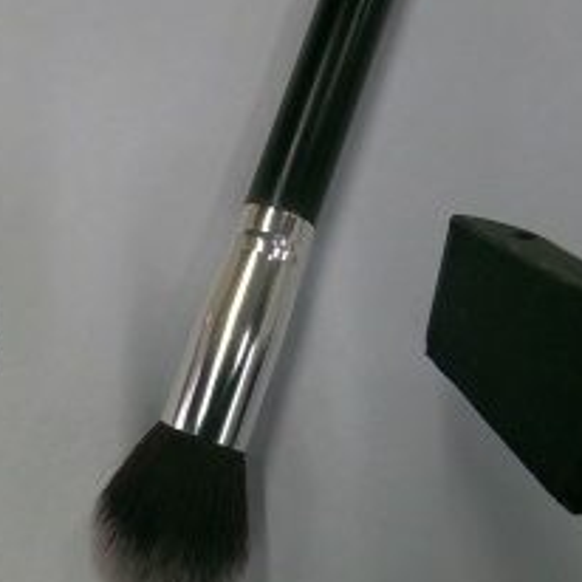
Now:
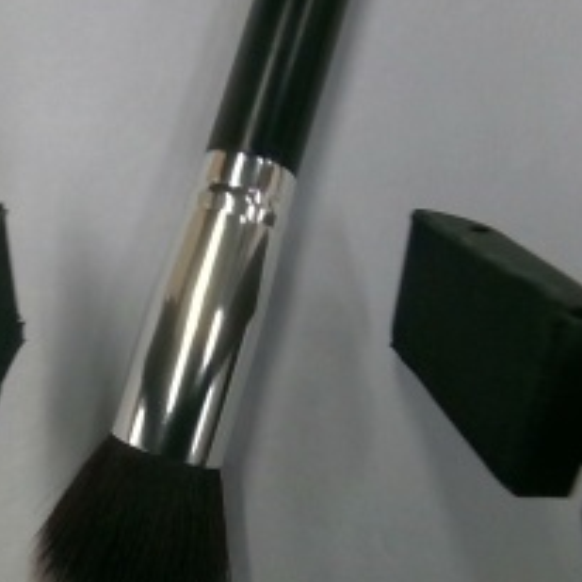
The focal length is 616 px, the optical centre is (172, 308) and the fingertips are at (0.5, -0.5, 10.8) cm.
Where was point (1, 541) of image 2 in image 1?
[65, 508]
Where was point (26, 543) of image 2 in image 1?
[88, 505]
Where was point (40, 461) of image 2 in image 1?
[101, 444]
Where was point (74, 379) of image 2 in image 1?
[130, 381]
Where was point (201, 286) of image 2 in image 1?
[236, 307]
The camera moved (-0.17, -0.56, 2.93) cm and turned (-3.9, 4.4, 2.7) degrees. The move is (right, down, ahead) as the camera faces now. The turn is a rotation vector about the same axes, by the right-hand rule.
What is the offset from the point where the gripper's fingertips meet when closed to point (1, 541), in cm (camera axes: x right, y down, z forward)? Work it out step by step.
In image 1: (65, 508)
Lens distortion: small
With the camera's turn undone = (65, 508) rotated by (3.9, -4.4, -2.7) degrees = (27, 471)
Shift in y = 471 - 541 = -70 px
Pixels from centre = 471 - 308 = 163 px
Depth = (focal length * move down - pixels from centre * move ahead) / shift = (616 * (-0.56) - 163 * 2.93) / (-70) = (-344.96 - 477.59) / (-70) = -822.55 / (-70) = 11.8 cm
Right of the camera = (x - centre x) * depth / focal length = (1 - 172) * 11.8 / 616 = -3.3 cm
Down from the camera = (y - centre y) * depth / focal length = (541 - 308) * 11.8 / 616 = 4.5 cm
Offset = (right, down, depth) - fingertips = (-3.3, 4.5, 11.8) - (0.5, -0.5, 10.8) = (-3.8, 5.0, 1.0) cm
Between the fingers? no
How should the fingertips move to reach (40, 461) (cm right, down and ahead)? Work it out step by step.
In image 1: (101, 444)
Lens distortion: small
With the camera's turn undone = (101, 444) rotated by (3.9, -4.4, -2.7) degrees = (59, 406)
Shift in y = 406 - 461 = -55 px
Pixels from centre = 406 - 308 = 98 px
Depth = (focal length * move down - pixels from centre * move ahead) / shift = (616 * (-0.56) - 98 * 2.93) / (-55) = (-344.96 - 287.14) / (-55) = -632.1 / (-55) = 11.5 cm
Right of the camera = (x - centre x) * depth / focal length = (40 - 172) * 11.5 / 616 = -2.5 cm
Down from the camera = (y - centre y) * depth / focal length = (461 - 308) * 11.5 / 616 = 2.9 cm
Offset = (right, down, depth) - fingertips = (-2.5, 2.9, 11.5) - (0.5, -0.5, 10.8) = (-3.0, 3.4, 0.7) cm
Between the fingers? no
